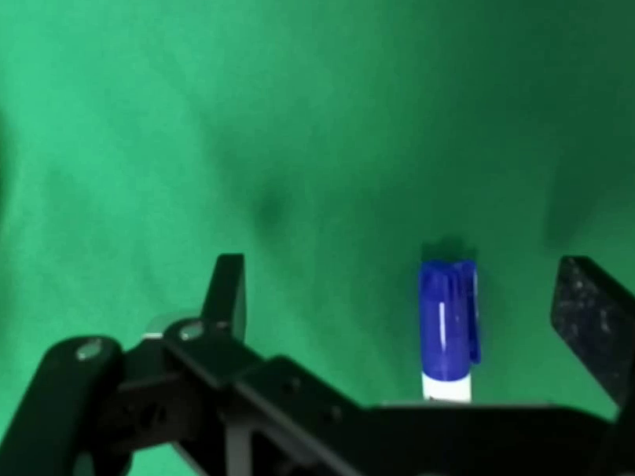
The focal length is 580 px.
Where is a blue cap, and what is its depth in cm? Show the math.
Pixel: (447, 280)
Edges: (446, 262), (452, 380)
Span in pixels = sqrt((452 - 446)^2 + (380 - 262)^2) = 118 px
Real span ≈ 3.8 cm
Depth = focal length * real span / span in pixels = 580 * 3.8 / 118 = 18.7 cm
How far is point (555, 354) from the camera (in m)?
0.200
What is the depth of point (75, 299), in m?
0.206
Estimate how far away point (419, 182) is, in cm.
18.5
